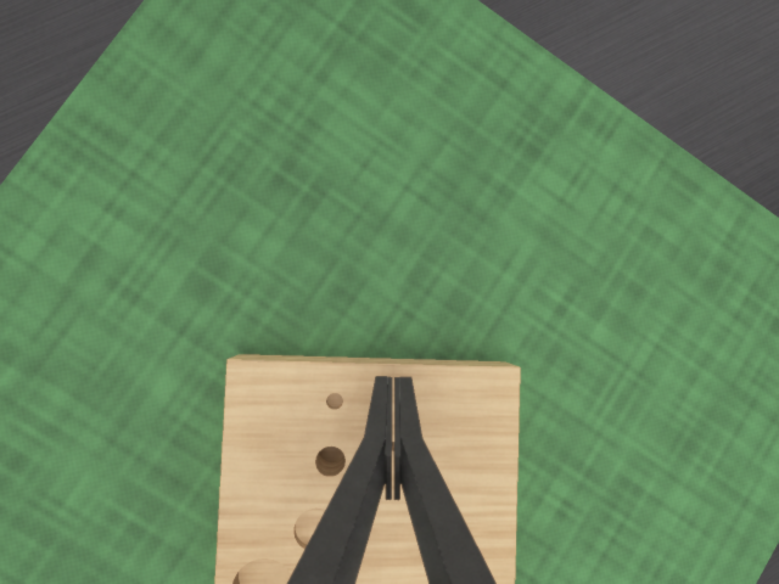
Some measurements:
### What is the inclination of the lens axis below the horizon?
85°

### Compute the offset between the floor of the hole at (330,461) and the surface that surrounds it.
0.6 in

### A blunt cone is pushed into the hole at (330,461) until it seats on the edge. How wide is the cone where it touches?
0.5 in

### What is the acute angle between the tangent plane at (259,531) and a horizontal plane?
0°

